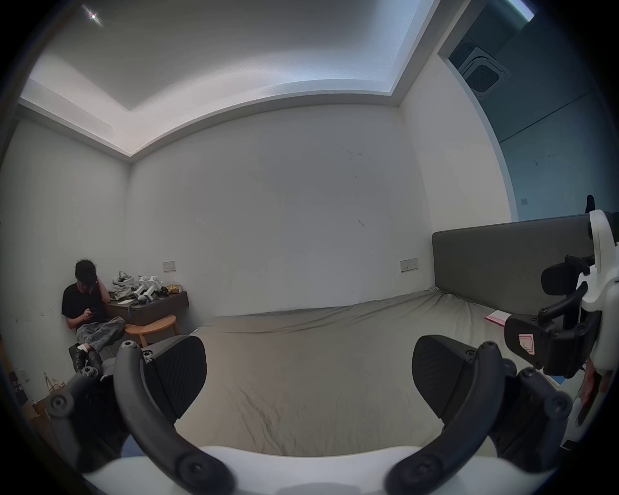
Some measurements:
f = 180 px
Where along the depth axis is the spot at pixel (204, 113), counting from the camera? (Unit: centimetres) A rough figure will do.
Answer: Depth: 130 cm.
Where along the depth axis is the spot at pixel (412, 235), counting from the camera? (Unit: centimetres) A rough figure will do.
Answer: Depth: 141 cm.
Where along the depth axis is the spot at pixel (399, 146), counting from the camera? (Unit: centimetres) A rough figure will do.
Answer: Depth: 141 cm.
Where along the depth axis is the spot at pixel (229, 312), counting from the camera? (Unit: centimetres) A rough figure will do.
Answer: Depth: 143 cm.
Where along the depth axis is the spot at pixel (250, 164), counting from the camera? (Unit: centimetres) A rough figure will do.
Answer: Depth: 142 cm.
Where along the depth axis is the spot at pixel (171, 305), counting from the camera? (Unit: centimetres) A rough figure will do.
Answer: Depth: 118 cm.
